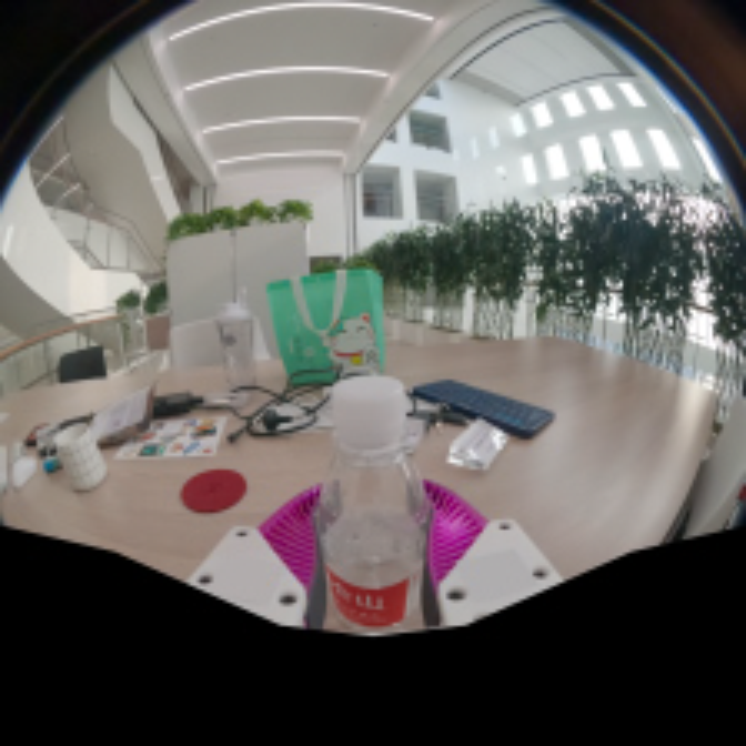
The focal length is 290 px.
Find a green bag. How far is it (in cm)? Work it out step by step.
Position in the image: (328, 321)
Endpoints: (276, 334), (382, 319)
Size in the image = √((382 − 276)² + (334 − 319)²) = 107 px
Real size ≈ 24.0 cm
Distance = focal length × real size ÷ size in the image = 290 × 24.0 ÷ 107 = 65.0 cm
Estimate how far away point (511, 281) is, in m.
2.494
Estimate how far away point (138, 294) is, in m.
2.461
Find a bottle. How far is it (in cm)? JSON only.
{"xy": [374, 514], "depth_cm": 9.6}
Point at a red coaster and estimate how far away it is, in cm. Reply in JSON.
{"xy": [214, 491], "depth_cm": 28.4}
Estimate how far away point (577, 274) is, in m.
1.880
